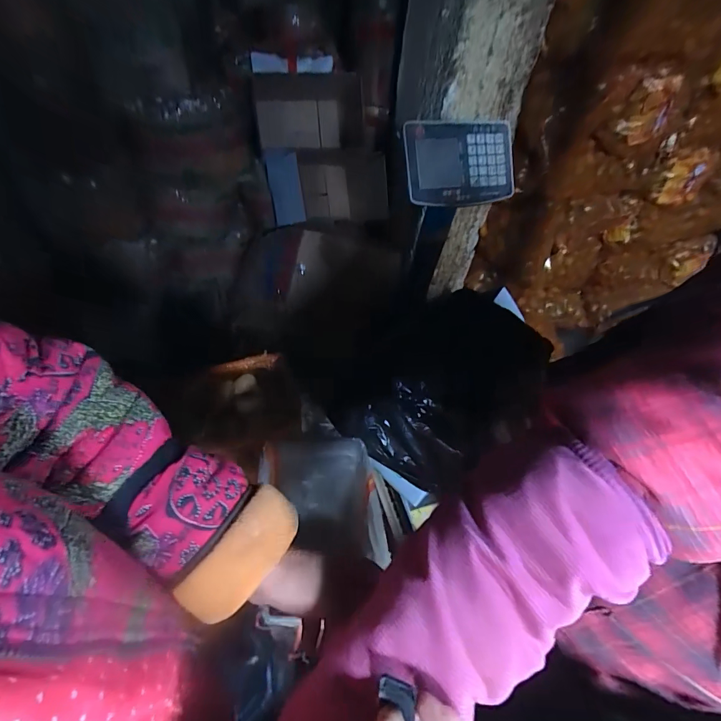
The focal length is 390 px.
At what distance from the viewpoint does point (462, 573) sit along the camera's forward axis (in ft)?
0.75

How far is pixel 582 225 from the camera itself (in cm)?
160.8

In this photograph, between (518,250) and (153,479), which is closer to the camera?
(153,479)

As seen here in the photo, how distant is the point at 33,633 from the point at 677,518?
12.39 inches

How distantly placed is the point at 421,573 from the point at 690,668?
1.146 ft

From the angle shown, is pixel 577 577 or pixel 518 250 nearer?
pixel 577 577

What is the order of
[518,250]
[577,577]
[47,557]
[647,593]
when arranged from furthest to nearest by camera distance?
[518,250] → [647,593] → [577,577] → [47,557]

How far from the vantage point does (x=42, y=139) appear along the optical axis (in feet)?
4.55

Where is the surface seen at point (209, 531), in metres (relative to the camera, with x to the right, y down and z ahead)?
(-0.109, 0.124, 0.285)

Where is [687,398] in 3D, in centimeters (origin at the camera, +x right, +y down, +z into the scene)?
(17.9, 2.1, 21.5)

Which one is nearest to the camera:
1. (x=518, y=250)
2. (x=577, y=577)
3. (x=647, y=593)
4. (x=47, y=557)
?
(x=47, y=557)

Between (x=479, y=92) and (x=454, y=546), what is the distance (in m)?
1.39

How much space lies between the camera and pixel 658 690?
0.42m

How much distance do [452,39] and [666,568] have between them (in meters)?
1.35

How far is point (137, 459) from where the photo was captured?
0.943ft

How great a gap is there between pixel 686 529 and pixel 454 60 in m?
1.36

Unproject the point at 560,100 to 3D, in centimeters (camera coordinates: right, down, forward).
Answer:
(62.1, -80.8, 121.9)

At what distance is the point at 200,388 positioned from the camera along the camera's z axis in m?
0.82

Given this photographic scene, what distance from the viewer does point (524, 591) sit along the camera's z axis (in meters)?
0.22

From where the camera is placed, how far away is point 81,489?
270 mm

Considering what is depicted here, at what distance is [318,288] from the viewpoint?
1.46 metres

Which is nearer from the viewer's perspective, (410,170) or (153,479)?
(153,479)

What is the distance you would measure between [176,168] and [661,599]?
177.9 cm
